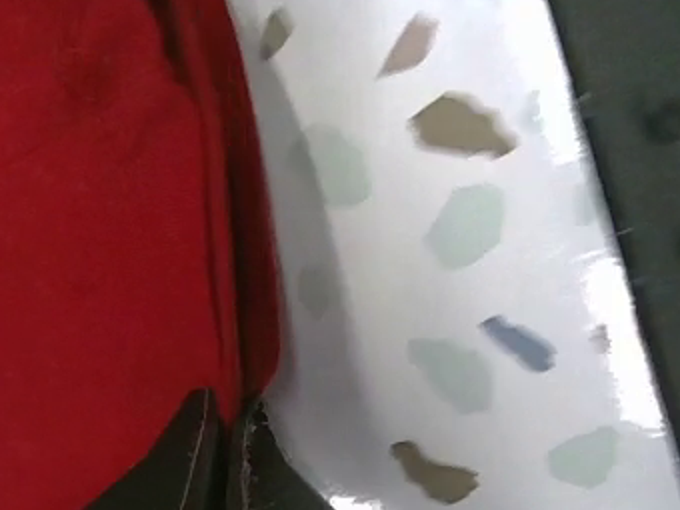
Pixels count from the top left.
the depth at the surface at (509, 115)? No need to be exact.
around 16 cm
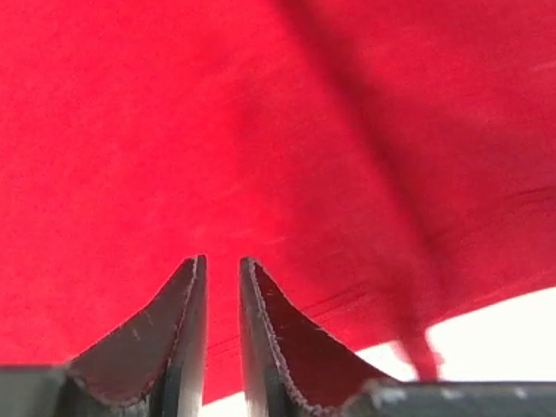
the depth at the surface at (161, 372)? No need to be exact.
around 8 cm
